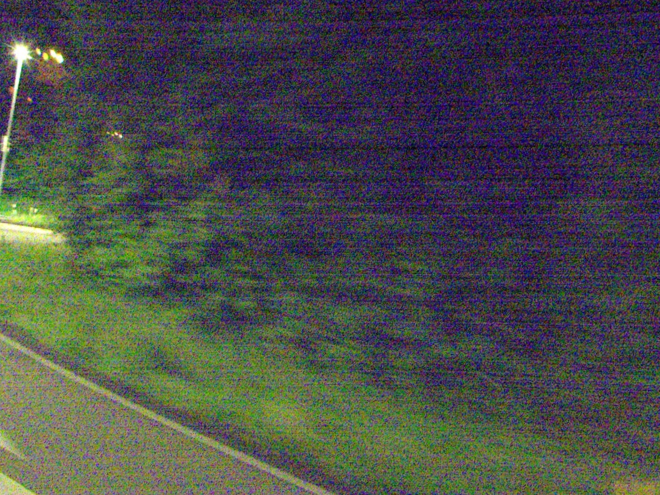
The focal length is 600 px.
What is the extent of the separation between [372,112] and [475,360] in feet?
12.1

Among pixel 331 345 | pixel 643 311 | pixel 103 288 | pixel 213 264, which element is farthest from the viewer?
pixel 103 288

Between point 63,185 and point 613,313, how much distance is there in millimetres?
12882

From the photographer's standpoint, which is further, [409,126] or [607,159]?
[409,126]

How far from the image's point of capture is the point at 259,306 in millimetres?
9216

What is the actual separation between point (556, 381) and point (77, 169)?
13.2m

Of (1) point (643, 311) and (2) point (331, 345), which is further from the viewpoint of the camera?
(2) point (331, 345)

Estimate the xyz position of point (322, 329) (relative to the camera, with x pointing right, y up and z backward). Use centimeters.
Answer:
(-12, -110, -837)

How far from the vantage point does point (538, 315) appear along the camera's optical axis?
7.87m

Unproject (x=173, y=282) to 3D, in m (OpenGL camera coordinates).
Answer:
(-2.94, -0.64, -10.92)

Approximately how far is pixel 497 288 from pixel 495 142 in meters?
2.48

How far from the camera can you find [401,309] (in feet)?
26.6

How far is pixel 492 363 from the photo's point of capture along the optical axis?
6844 millimetres

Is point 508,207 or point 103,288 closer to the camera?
point 508,207

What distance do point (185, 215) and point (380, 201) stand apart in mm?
4456

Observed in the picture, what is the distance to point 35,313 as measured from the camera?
790 cm

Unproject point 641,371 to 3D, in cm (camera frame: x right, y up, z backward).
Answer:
(323, -125, -662)

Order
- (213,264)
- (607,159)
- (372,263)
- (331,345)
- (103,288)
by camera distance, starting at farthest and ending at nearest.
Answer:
(103,288) → (213,264) → (372,263) → (331,345) → (607,159)

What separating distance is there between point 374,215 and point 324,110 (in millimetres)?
2443

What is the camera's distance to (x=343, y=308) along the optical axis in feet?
27.2

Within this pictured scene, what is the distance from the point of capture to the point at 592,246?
7.62 m

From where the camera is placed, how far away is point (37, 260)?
1806 cm

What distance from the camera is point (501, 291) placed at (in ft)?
27.9
